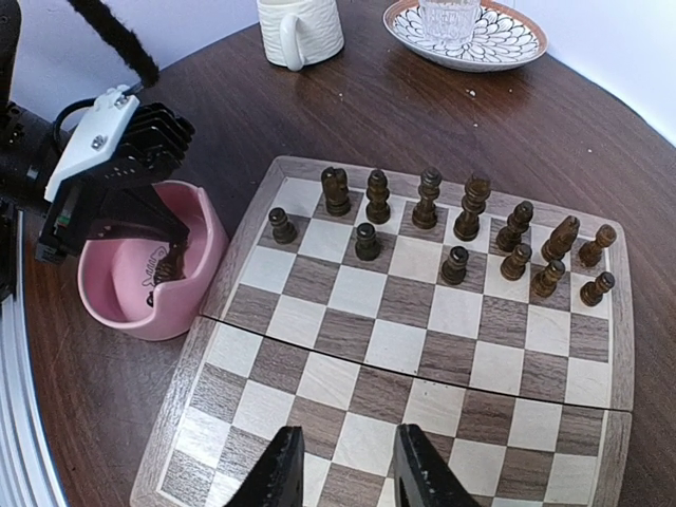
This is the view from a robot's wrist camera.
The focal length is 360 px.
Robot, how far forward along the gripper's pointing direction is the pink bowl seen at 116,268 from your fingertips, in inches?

6.9 inches

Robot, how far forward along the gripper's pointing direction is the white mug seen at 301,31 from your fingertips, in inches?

14.1 inches

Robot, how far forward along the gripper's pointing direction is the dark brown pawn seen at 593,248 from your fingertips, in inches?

4.8 inches

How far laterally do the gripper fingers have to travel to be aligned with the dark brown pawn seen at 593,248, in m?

Right: 0.165 meters

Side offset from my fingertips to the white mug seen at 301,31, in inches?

Left: 1.9 inches

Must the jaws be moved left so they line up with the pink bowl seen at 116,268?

Yes

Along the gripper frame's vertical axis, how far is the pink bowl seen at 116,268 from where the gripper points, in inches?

Down: 1.3 inches

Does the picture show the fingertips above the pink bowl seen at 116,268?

No

